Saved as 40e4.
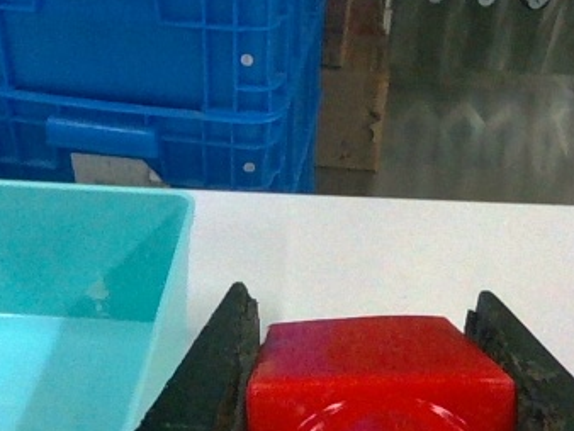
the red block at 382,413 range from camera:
8.1 centimeters
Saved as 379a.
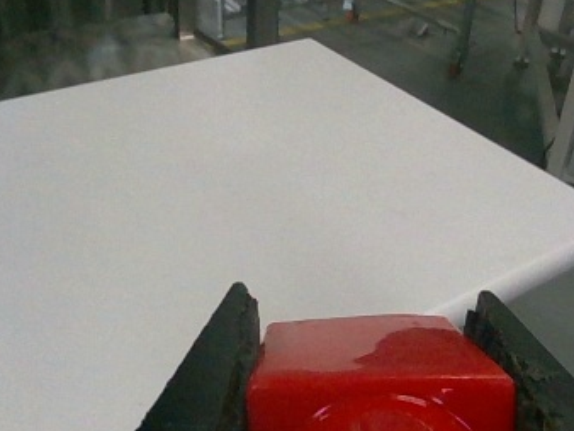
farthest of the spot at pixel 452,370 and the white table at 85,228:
The white table at 85,228
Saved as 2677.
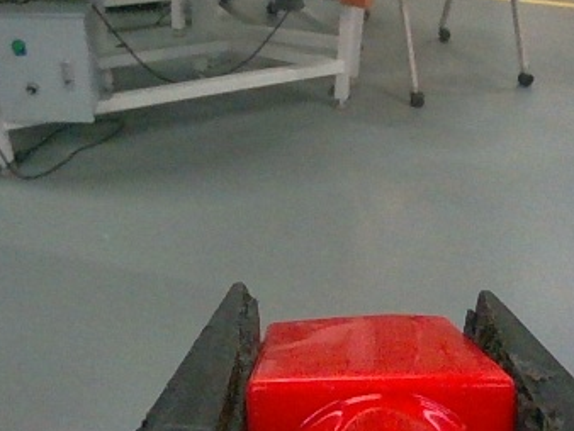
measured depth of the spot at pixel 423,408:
7.9 centimeters
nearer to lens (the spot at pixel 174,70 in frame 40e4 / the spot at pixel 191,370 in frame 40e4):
The spot at pixel 191,370 in frame 40e4
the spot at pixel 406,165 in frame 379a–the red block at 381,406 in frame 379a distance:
58.8 centimeters
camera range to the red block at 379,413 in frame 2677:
7.5 centimeters
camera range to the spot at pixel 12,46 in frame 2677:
173.4 centimeters
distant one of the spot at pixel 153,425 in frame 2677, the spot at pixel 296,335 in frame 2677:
The spot at pixel 296,335 in frame 2677
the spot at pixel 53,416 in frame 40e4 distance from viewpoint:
39.2 centimeters
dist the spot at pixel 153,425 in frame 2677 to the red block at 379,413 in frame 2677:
2.4 centimeters
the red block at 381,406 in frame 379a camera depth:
7.7 centimeters
